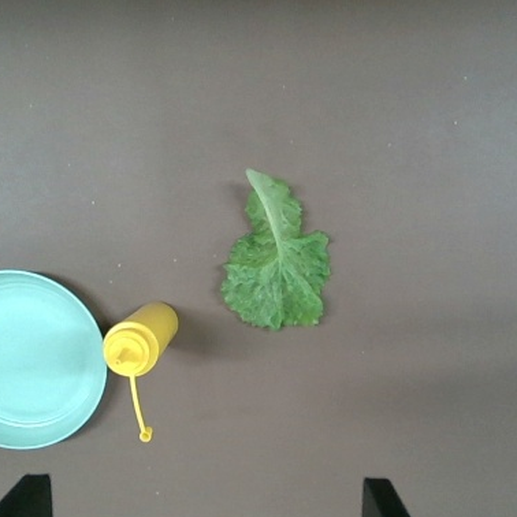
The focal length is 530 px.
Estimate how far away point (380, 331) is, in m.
0.584
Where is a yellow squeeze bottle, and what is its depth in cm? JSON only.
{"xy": [136, 342], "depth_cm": 43.1}
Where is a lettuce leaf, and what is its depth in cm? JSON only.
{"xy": [278, 271], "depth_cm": 55.8}
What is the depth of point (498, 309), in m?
0.579
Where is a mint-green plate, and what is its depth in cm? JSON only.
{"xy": [14, 343], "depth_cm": 58.3}
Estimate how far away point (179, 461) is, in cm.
60.7
